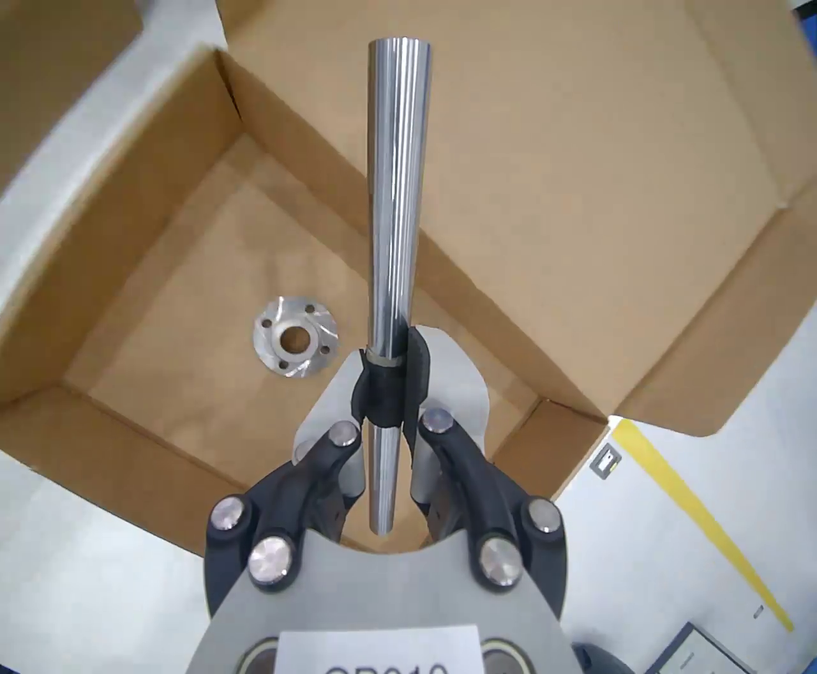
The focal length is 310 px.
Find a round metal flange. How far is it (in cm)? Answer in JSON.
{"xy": [296, 330], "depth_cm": 21.9}
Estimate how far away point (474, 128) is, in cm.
15.2
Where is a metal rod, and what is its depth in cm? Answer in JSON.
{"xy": [398, 62], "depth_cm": 7.5}
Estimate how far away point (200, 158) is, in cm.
17.5
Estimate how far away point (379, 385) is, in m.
0.12
